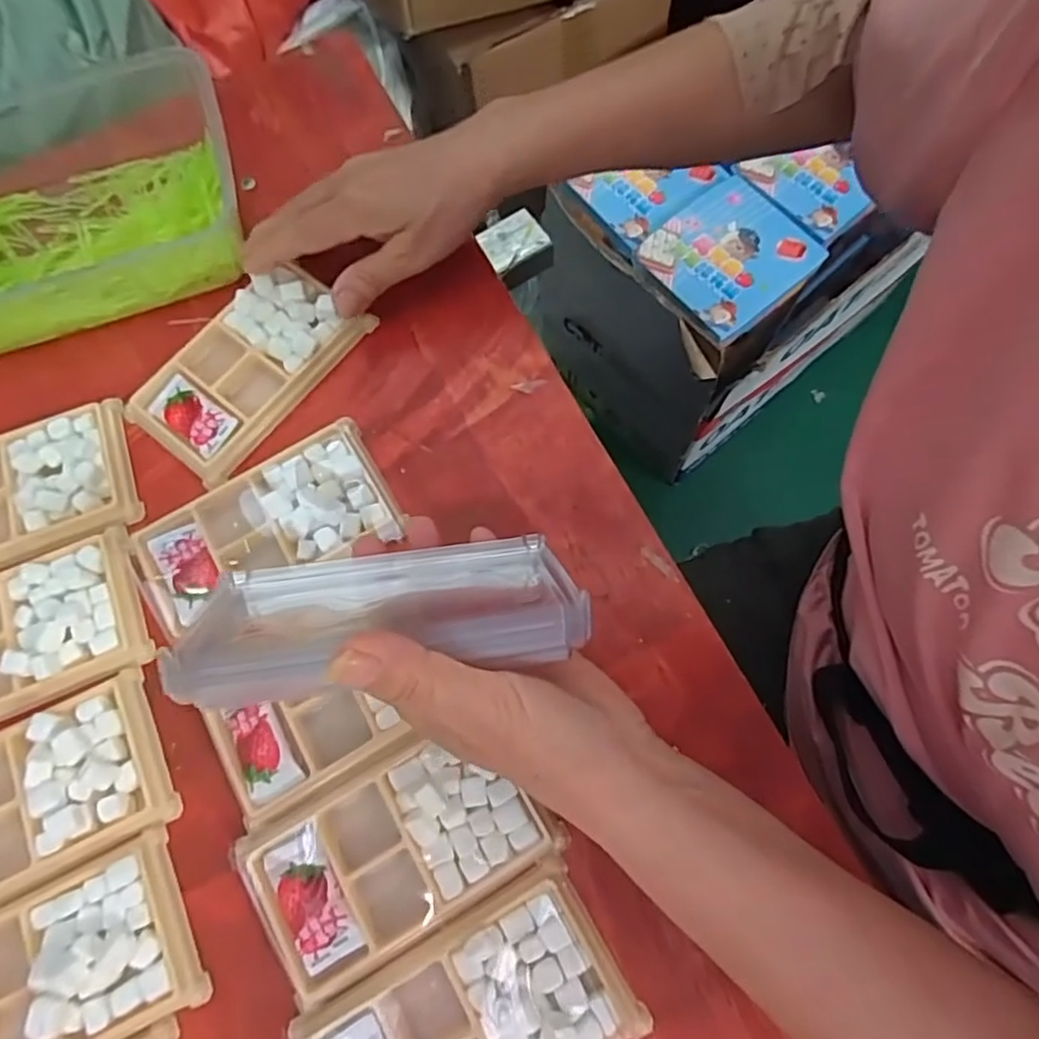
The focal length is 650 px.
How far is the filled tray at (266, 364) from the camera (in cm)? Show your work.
Edges: (326, 288), (168, 451)
Physical size ≈ 13.3 cm
Size in pixels = √((326 − 168)² + (451 − 288)²) = 227 px
Distance from the camera = focal length × physical size ÷ size in pixels = 650 × 13.3 ÷ 227 = 38.1 cm
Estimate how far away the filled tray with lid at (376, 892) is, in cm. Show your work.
Edges: (272, 945), (534, 803)
Physical size ≈ 13.9 cm
Size in pixels = √((534 − 272)² + (945 − 803)²) = 298 px
Distance from the camera = focal length × physical size ÷ size in pixels = 650 × 13.9 ÷ 298 = 30.3 cm
